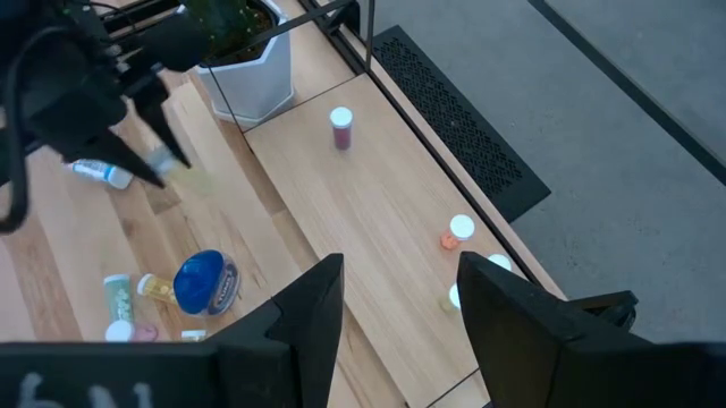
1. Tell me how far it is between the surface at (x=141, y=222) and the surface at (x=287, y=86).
277 millimetres
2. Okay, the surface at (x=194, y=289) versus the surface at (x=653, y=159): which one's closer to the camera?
The surface at (x=194, y=289)
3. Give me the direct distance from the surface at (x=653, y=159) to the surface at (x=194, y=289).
1836 millimetres
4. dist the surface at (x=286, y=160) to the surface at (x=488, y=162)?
540 millimetres
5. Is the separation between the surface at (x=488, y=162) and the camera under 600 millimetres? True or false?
False
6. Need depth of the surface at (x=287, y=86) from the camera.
534 millimetres
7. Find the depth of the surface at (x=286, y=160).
484 millimetres
